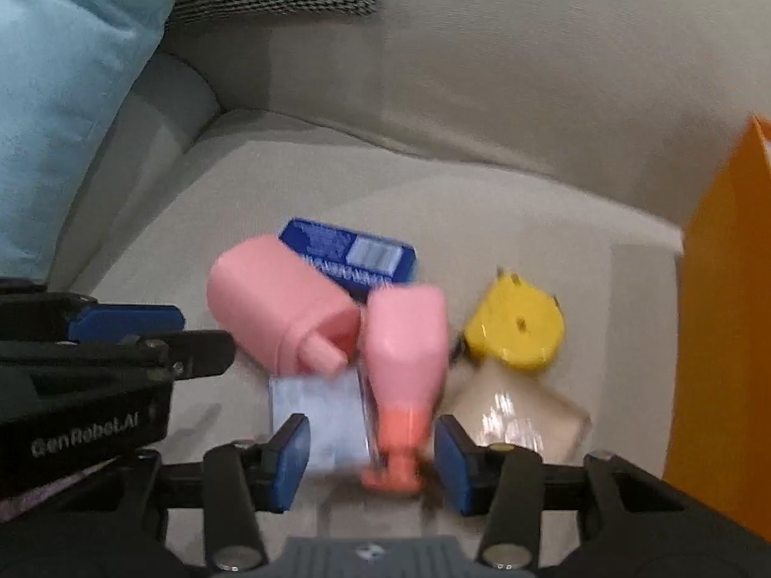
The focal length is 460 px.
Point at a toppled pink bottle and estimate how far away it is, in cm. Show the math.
Location: (407, 332)
Opposite edges: (405, 286), (405, 492)
Apparent span = 492 - 286 = 206 px
Physical span ≈ 10.1 cm
Distance from the camera = focal length · physical span / apparent span = 460 · 10.1 / 206 = 22.6 cm
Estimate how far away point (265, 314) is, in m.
0.22
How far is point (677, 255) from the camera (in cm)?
28.2
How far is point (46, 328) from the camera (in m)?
0.14
